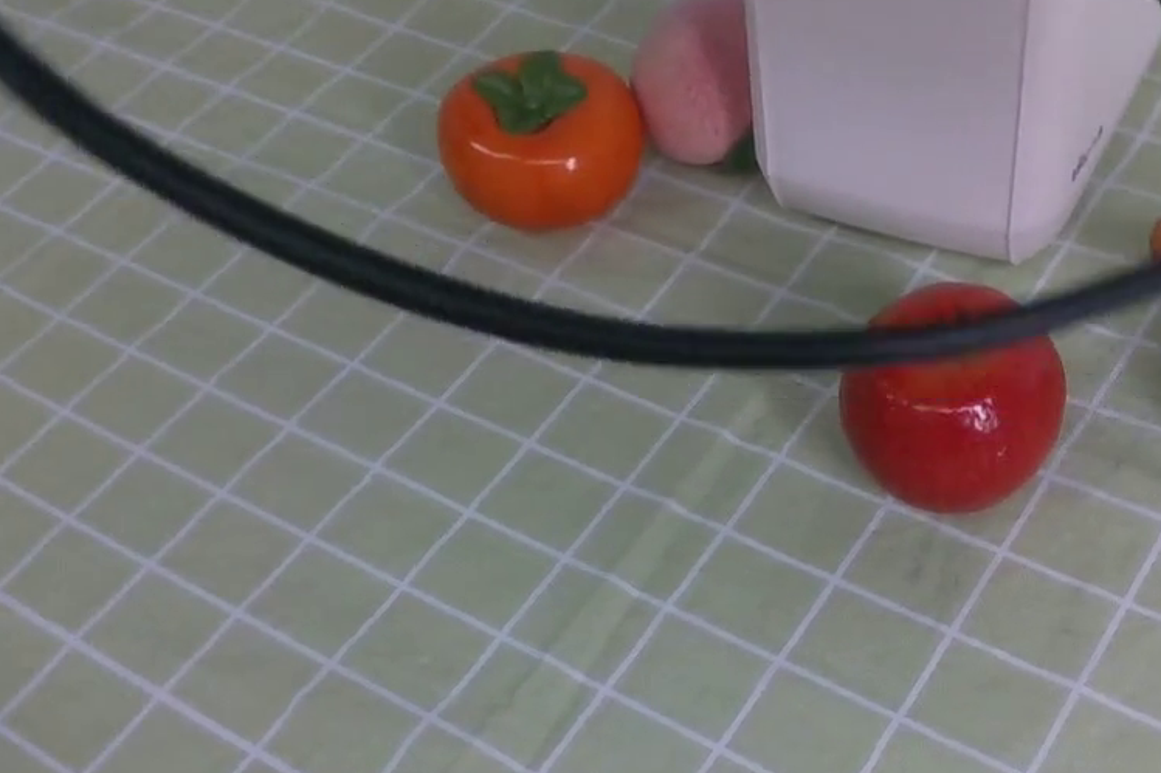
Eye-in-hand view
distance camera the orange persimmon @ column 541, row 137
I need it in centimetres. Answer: About 60.1 cm from the camera.
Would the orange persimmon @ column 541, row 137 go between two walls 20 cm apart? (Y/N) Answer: Y
